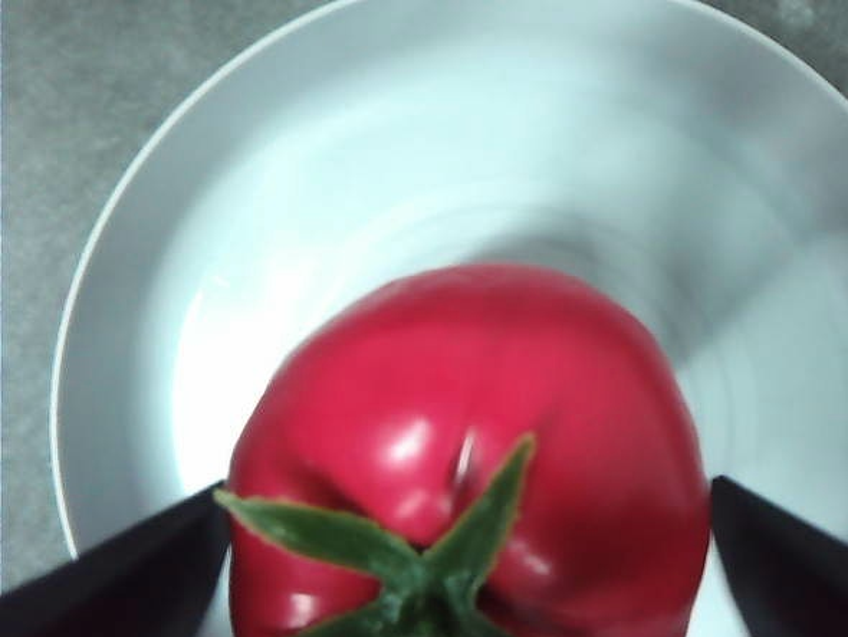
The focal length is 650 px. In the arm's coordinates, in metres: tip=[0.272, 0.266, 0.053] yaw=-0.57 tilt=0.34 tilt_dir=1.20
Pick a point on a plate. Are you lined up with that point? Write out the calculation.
Plate: at (361, 157)
Going straight down, the gripper lands at: (476, 498)
Error right in the picture ~ -0.027 m
Error up in the picture ~ 0.068 m
Picture right, in the arm's axes = (cos(yaw), sin(yaw)) = (cos(-0.57), sin(-0.57)) = (0.842, -0.540)
Picture up, in the arm's axes = (-sin(yaw), cos(yaw)) = (0.540, 0.842)
Move = error right * picture right + error up * picture up = -0.027 * (0.842, -0.540) + 0.068 * (0.540, 0.842) = (0.014, 0.072) m
Target = tip + move = (0.272, 0.266) + (0.014, 0.072) = (0.286, 0.338) m
Distance to move = sqrt(0.014**2 + 0.072**2) = 0.073 m
Lined up (within 0.02 m)? 0.073 >= 0.02, so no
